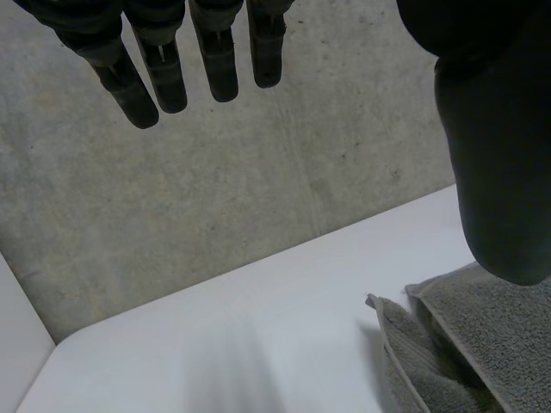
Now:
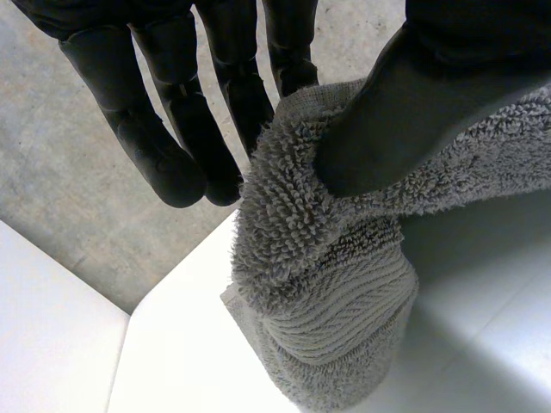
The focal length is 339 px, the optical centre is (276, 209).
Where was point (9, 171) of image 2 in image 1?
[7, 168]
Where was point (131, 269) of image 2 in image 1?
[78, 299]
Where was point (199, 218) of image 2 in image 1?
[166, 276]
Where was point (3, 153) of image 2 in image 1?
[10, 150]
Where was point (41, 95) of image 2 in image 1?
[74, 116]
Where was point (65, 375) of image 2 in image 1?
out of view
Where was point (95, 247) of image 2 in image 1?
[54, 266]
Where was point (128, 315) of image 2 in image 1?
[54, 343]
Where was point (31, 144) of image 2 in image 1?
[41, 153]
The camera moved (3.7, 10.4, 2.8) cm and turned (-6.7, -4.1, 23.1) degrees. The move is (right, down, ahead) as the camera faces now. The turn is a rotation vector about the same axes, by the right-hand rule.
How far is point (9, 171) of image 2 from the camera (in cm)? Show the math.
Same point in image 1: (7, 168)
Lens distortion: small
Corrected for the turn = (7, 168) rotated by (6.7, 4.1, -23.1) degrees = (41, 231)
Parallax in y = 231 − 171 = 60 px
Pixels from centre = 231 − 209 = 22 px
Depth = (focal length × move down − pixels from centre × move ahead) ÷ parallax = (339 × 10.4 − 22 × 2.8) ÷ 60 = (3525.6 − 61.6) ÷ 60 = 3464 ÷ 60 = 57.7 cm
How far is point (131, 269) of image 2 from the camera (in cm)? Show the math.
Same point in image 1: (78, 299)
Lens distortion: small
Corrected for the turn = (78, 299) rotated by (6.7, 4.1, -23.1) degrees = (154, 317)
Parallax in y = 317 − 269 = 48 px
Pixels from centre = 317 − 209 = 108 px
Depth = (focal length × move down − pixels from centre × move ahead) ÷ parallax = (339 × 10.4 − 108 × 2.8) ÷ 48 = (3525.6 − 302.4) ÷ 48 = 3223.2 ÷ 48 = 67.1 cm
